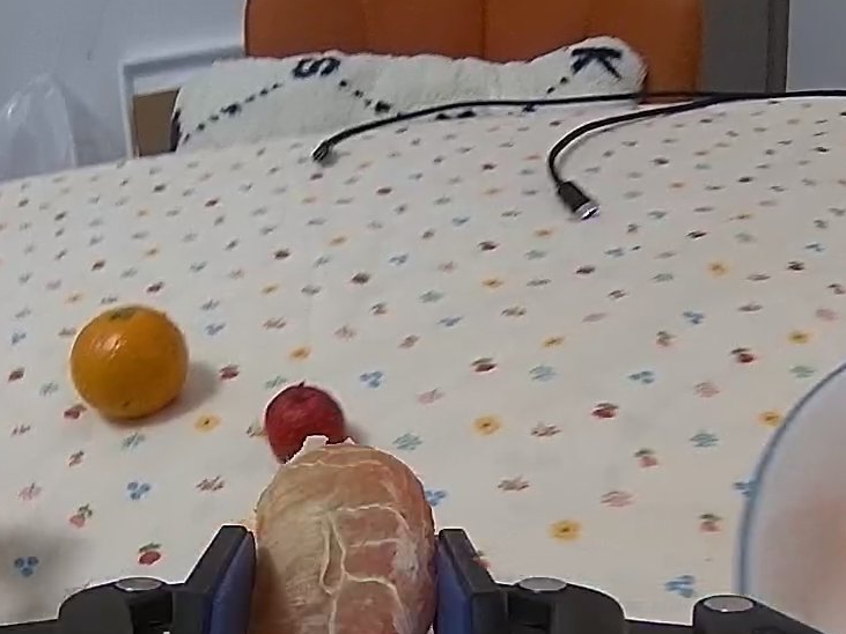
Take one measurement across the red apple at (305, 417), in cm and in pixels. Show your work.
Physical size ≈ 2.2 cm
Edge pixels: (266, 431), (338, 406)
Size in the image = √((338 - 266)² + (431 - 406)²) = 76 px
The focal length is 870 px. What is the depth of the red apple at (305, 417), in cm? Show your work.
Distance = focal length × physical size / size in the image = 870 × 2.2 / 76 = 25.2 cm
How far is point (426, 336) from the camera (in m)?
0.306
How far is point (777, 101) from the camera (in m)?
0.470
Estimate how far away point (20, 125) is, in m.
1.499
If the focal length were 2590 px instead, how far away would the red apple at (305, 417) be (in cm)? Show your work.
Distance = focal length × physical size / size in the image = 2590 × 2.2 / 76 = 75.0 cm
